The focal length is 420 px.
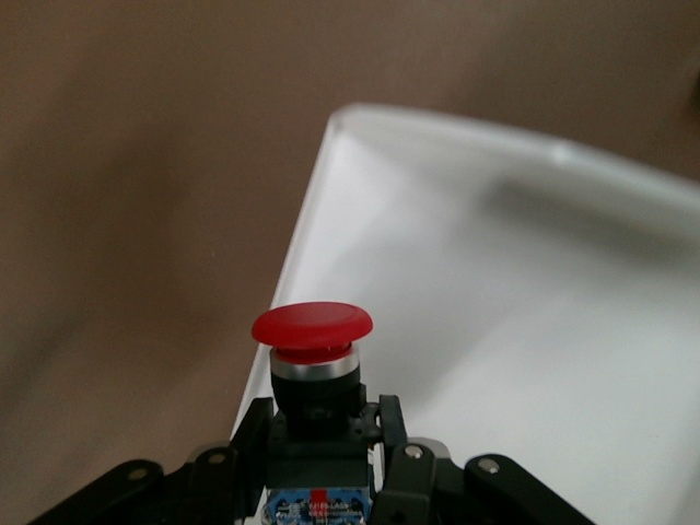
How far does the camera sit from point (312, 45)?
317mm

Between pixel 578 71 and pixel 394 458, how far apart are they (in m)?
0.324

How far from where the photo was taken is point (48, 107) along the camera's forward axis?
0.327 metres

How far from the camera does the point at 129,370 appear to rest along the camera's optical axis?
1.174 ft

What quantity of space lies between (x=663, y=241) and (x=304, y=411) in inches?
11.38

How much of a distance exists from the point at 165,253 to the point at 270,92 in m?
0.153

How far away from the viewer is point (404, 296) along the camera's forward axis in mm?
309

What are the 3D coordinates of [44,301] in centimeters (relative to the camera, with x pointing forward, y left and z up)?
(35.1, 25.8, -3.1)

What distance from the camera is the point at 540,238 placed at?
0.296m

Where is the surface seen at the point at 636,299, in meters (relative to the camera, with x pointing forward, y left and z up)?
(0.293, -0.198, -0.024)

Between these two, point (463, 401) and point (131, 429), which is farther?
point (131, 429)

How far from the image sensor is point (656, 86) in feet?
1.034

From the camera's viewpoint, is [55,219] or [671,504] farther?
[55,219]

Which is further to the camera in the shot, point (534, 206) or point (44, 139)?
point (44, 139)

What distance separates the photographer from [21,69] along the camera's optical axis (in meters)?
0.324

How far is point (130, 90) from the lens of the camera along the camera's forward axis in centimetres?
32.4

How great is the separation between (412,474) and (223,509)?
0.046 metres

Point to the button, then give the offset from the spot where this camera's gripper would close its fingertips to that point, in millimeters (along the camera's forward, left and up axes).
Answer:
[313, 361], offset (-31, 1, 29)
